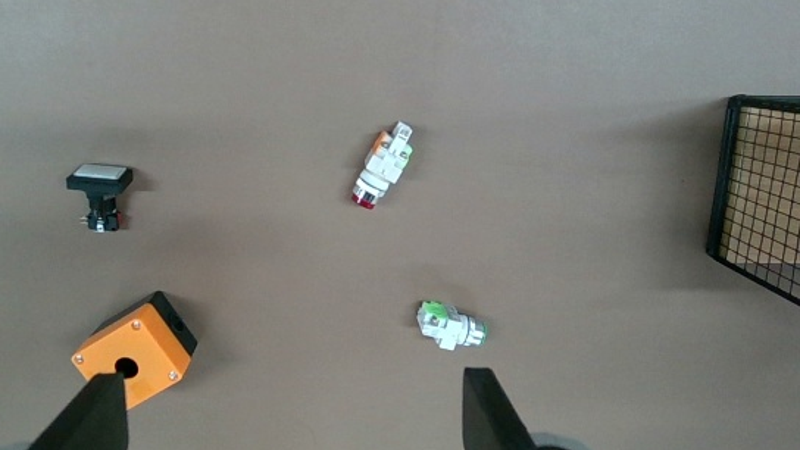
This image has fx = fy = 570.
how far the orange box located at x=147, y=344 from gripper fingers
0.389 meters.

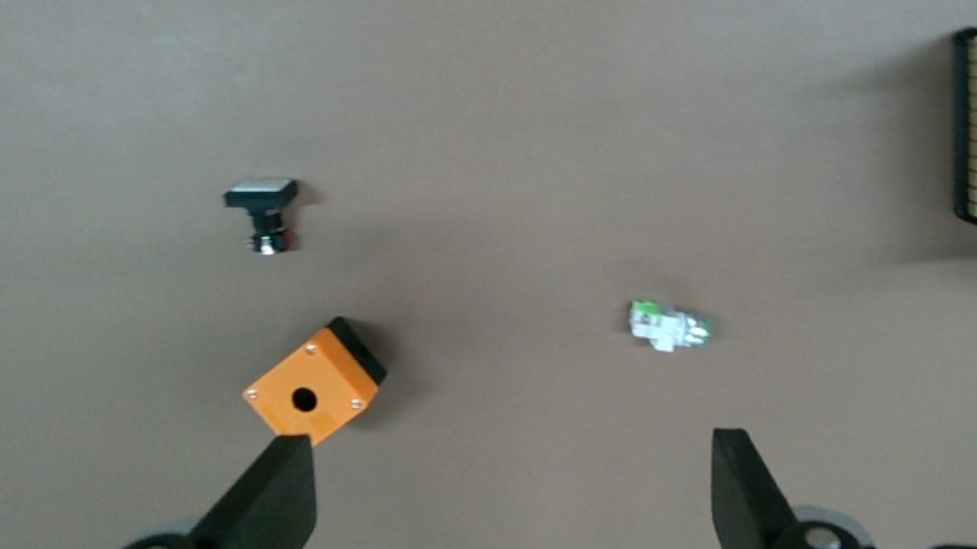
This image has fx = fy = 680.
how far the orange box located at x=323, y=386 from gripper fingers
0.427 meters.

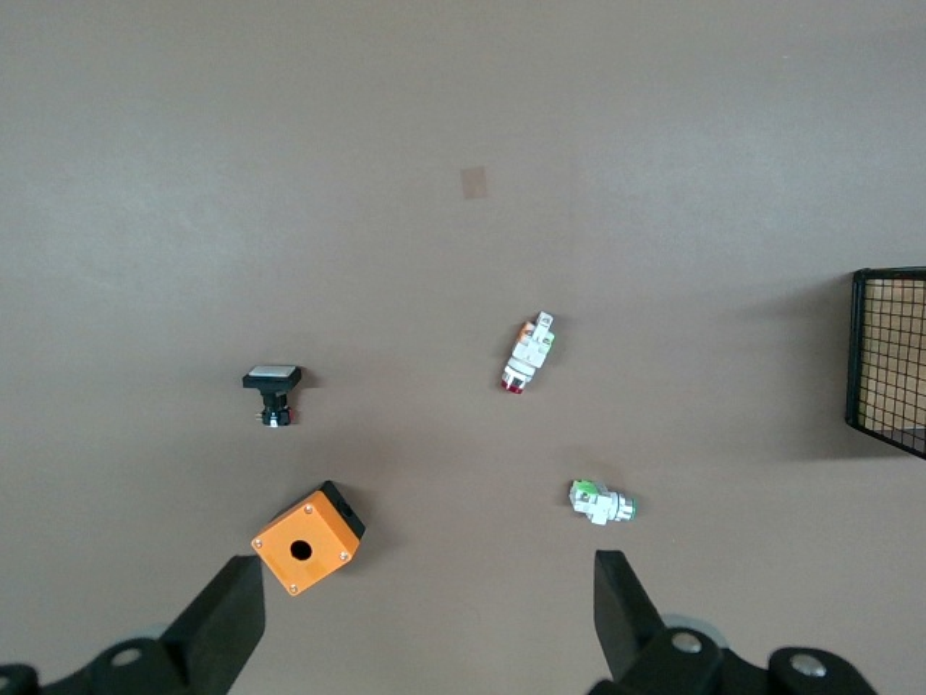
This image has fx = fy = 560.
how far the orange box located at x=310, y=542 from gripper fingers
0.424 meters.

